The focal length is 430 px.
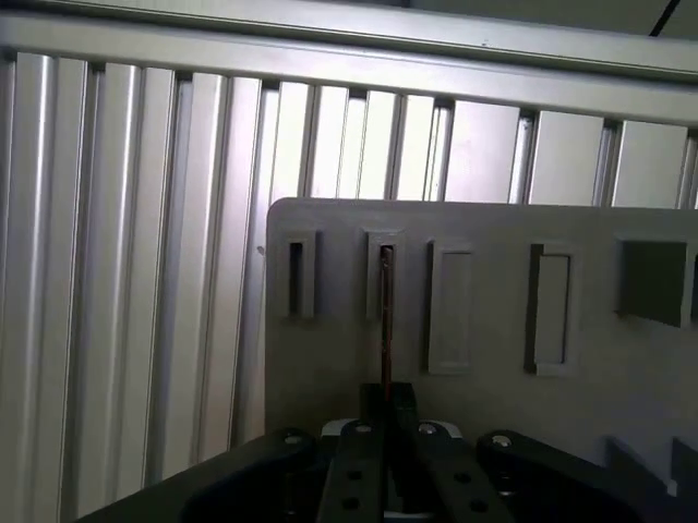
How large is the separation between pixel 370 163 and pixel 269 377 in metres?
0.108

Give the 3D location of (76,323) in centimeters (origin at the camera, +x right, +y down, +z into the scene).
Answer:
(-13.0, 2.7, 20.4)

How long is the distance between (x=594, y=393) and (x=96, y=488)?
242mm

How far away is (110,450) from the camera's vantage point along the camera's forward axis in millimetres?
206

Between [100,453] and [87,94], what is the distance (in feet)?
0.557

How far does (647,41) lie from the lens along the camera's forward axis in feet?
0.635

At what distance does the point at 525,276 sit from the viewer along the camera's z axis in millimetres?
193

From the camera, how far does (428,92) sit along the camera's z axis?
0.196 metres

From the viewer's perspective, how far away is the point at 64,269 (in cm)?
20.0

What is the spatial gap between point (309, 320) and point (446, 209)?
0.079 meters

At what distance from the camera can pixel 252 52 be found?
193mm

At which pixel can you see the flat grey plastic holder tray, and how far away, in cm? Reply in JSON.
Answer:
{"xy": [491, 229], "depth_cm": 19.2}

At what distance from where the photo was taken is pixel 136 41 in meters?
0.193

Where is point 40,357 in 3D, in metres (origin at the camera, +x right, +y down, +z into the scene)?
(-0.147, 0.044, 0.203)

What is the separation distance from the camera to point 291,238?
0.603ft
